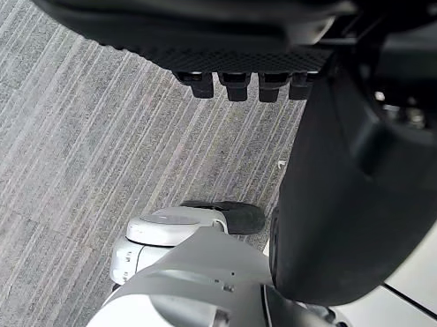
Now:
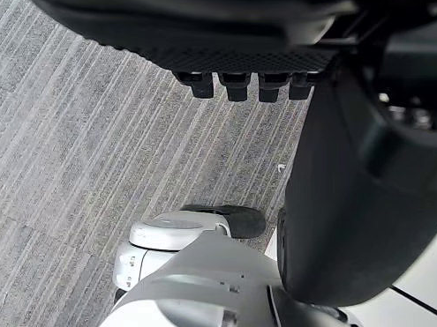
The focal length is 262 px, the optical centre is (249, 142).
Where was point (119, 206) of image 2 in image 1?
[120, 201]
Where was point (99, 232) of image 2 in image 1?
[100, 226]
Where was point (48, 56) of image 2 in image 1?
[52, 54]
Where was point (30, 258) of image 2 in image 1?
[34, 251]
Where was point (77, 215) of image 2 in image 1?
[79, 210]
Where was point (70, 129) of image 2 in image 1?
[73, 125]
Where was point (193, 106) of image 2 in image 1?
[194, 102]
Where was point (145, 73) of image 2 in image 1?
[145, 70]
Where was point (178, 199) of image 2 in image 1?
[178, 195]
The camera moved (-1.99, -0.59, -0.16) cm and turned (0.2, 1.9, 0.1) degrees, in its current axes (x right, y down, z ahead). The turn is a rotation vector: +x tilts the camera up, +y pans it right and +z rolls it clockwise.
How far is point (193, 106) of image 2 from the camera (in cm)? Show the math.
Same point in image 1: (194, 102)
Lens distortion: small
Without the rotation = (194, 102) rotated by (-0.2, -1.9, -0.1) degrees = (185, 103)
Disparity in x = 185 - 193 = -8 px, too small to triangulate
Estimated depth ≈ 61.1 cm
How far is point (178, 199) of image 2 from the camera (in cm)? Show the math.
Same point in image 1: (178, 195)
Lens distortion: small
Without the rotation = (178, 195) rotated by (-0.2, -1.9, -0.1) degrees = (169, 197)
Disparity in x = 169 - 178 = -9 px, too small to triangulate
Estimated depth ≈ 58.6 cm
